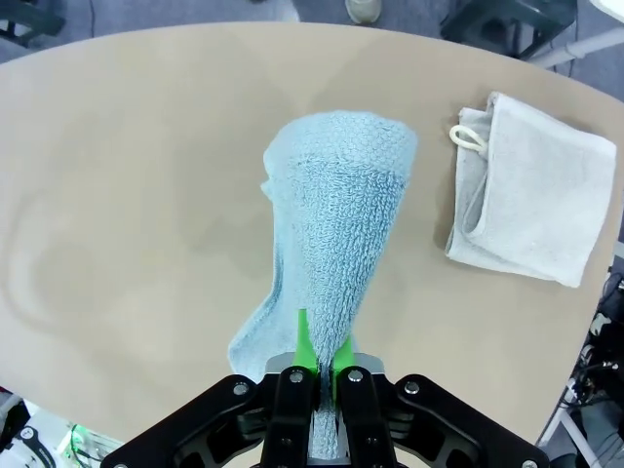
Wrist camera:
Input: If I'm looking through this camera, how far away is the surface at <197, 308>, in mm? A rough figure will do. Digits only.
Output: 384
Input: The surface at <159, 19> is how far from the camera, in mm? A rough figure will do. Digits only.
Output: 1087
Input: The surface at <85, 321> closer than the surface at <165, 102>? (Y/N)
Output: N.
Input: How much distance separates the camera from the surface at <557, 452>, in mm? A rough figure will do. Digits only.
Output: 1478
